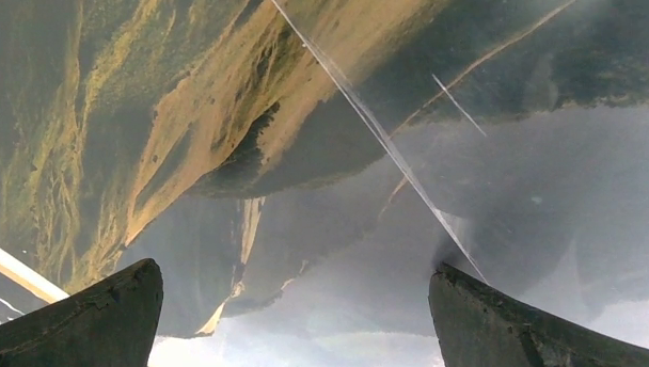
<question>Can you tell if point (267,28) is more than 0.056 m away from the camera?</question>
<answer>yes</answer>
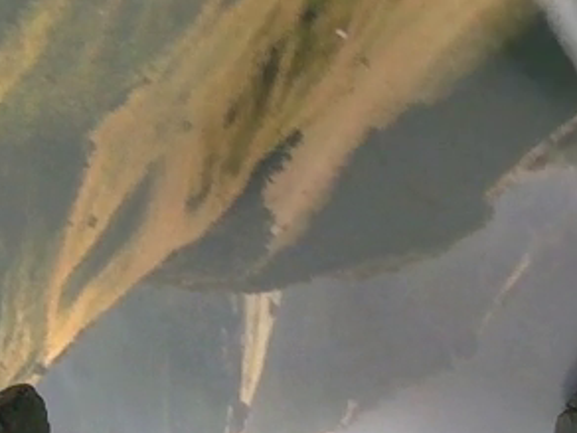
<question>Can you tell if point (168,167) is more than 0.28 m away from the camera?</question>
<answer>no</answer>
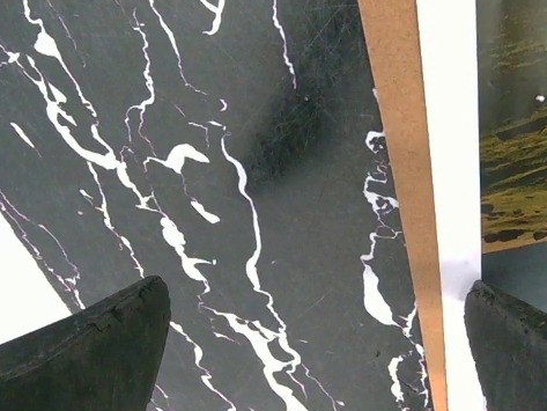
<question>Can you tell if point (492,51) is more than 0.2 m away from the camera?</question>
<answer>no</answer>
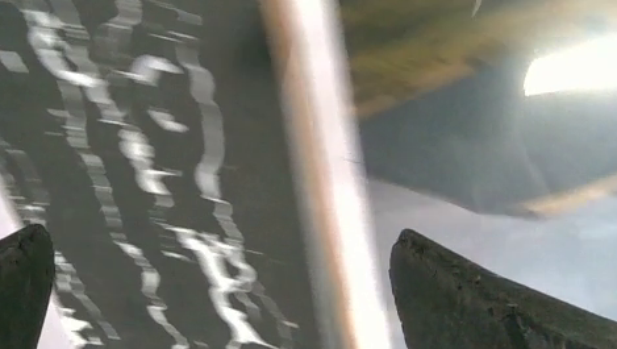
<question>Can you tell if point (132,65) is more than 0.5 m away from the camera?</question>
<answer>no</answer>
